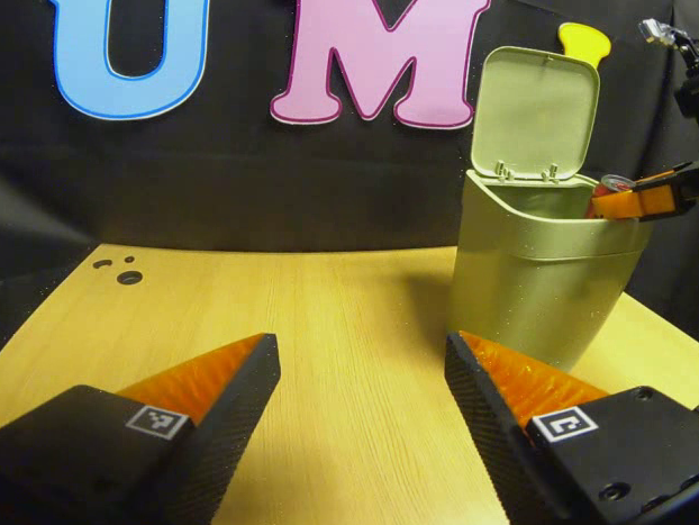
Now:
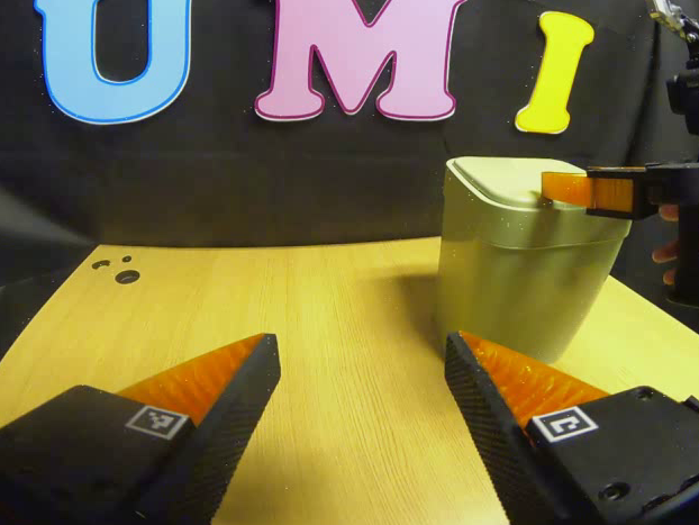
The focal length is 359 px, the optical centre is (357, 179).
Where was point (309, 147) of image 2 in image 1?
[323, 152]
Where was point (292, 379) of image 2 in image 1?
[297, 382]
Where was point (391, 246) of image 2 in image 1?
[402, 255]
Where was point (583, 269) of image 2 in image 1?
[598, 282]
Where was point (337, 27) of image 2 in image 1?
[358, 30]
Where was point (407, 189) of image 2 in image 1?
[421, 198]
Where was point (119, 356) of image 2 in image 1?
[120, 357]
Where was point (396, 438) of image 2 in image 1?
[404, 450]
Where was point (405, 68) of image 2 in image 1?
[424, 74]
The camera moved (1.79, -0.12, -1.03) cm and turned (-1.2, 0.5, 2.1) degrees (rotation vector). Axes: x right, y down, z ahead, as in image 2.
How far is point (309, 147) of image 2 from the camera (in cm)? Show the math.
Same point in image 1: (323, 152)
Lens distortion: small
Corrected for the turn = (323, 152) rotated by (1.2, -0.5, -2.1) degrees = (319, 146)
Parallax in x = 319 − 309 = 10 px
Pixels from centre = 319 − 357 = -38 px
Depth = (focal length × move right − pixels from centre × move ahead) ÷ parallax = (359 × 1.79 − (-38) × (-1.03)) ÷ 10 = (642.61 − 39.14) ÷ 10 = 603.47 ÷ 10 = 60.3 cm
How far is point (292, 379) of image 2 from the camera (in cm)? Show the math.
Same point in image 1: (297, 382)
Lens distortion: too large to triangulate
Depth ≈ 39.3 cm
